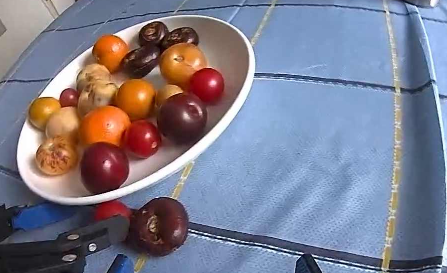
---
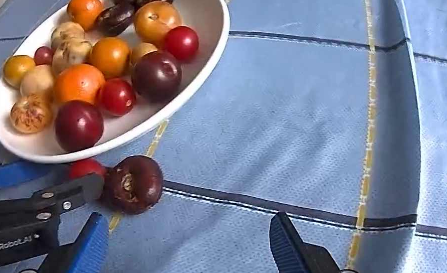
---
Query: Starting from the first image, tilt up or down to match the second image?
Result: down
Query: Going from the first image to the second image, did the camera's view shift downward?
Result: yes
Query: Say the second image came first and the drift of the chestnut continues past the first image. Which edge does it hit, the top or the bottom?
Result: the bottom
